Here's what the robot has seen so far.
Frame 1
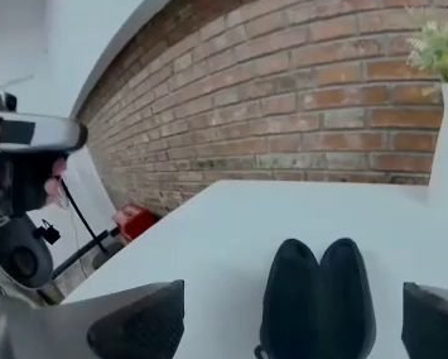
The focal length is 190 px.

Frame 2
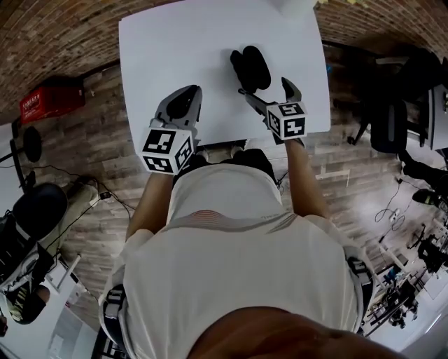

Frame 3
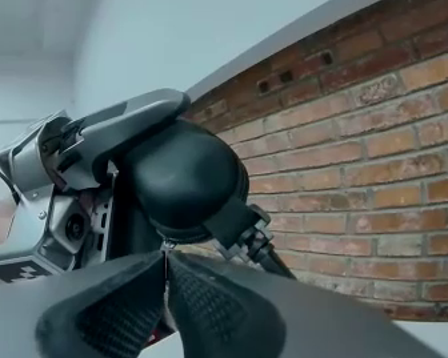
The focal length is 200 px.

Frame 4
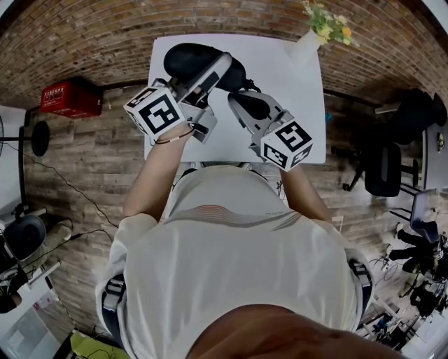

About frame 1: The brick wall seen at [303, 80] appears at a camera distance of 44.3 centimetres.
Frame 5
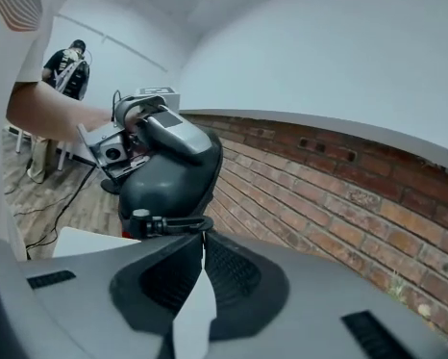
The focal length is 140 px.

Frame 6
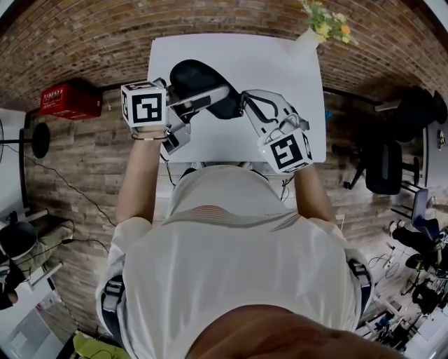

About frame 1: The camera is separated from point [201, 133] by 78.6 centimetres.
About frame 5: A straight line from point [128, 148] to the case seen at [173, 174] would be 9.6 centimetres long.
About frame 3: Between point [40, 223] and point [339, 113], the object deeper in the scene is point [339, 113].
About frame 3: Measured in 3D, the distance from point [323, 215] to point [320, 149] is 16.9 centimetres.
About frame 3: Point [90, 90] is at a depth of 138.5 centimetres.
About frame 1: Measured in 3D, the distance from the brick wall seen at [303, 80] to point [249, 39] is 20.9 centimetres.
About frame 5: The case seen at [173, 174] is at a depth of 11.4 centimetres.
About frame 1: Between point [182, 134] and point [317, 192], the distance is 64.6 centimetres.
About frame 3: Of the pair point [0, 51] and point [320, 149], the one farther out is point [0, 51].
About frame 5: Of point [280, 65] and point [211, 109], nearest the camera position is point [280, 65].
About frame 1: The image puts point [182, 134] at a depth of 86.7 centimetres.
